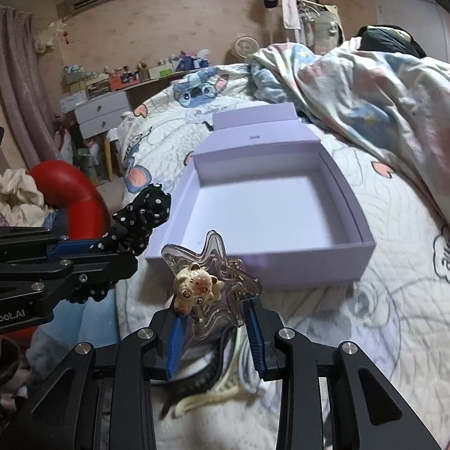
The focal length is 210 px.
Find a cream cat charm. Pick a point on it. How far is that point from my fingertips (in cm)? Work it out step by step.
Where the fingertips would meet: at (218, 295), depth ~ 12.9 cm
Cream cat charm: at (196, 286), depth ~ 9.0 cm
Forward = object depth - fingertip depth = 9.0 - 12.9 = -3.9 cm
Right of the fingertips ~ -1.0 cm
Down from the fingertips ~ -1.5 cm
Distance = sqrt(forward**2 + right**2 + down**2) = sqrt((-3.9)**2 + (-1.0)**2 + (-1.5)**2) = 4.3 cm
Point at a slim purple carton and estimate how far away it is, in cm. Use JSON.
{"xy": [261, 181], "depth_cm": 33.9}
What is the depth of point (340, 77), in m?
0.373
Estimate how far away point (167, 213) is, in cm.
13.2
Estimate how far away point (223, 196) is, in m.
0.337
